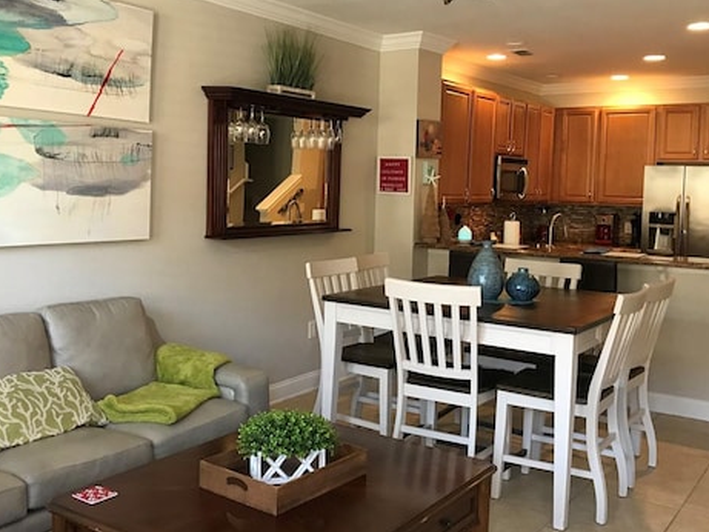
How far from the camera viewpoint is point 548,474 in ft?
13.2

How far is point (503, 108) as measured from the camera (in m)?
7.15

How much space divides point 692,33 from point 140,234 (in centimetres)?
386

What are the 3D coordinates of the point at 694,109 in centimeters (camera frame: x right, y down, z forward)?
(308, -142, 726)

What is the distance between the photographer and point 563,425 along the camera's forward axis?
337cm

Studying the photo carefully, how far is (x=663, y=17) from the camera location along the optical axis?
488cm

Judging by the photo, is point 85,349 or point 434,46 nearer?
point 85,349

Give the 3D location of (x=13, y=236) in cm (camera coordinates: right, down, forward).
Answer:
(-149, -13, 340)

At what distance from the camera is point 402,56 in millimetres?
5658

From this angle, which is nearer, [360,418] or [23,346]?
[23,346]

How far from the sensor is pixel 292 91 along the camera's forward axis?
188 inches

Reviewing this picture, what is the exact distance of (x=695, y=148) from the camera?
7287 mm

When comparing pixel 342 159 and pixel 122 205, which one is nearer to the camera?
pixel 122 205

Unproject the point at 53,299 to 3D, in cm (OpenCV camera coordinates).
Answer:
(-140, 15, 365)

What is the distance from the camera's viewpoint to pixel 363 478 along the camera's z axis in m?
2.59

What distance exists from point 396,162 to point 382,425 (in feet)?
7.45

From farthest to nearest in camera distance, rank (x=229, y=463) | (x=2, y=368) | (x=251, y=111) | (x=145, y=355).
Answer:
(x=251, y=111), (x=145, y=355), (x=2, y=368), (x=229, y=463)

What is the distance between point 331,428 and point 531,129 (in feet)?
18.6

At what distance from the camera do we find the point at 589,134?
7876mm

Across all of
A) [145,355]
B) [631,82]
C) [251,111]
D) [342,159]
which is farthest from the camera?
[631,82]

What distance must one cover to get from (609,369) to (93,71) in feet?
8.86

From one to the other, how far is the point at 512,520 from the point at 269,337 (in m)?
2.10

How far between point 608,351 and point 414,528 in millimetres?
1416
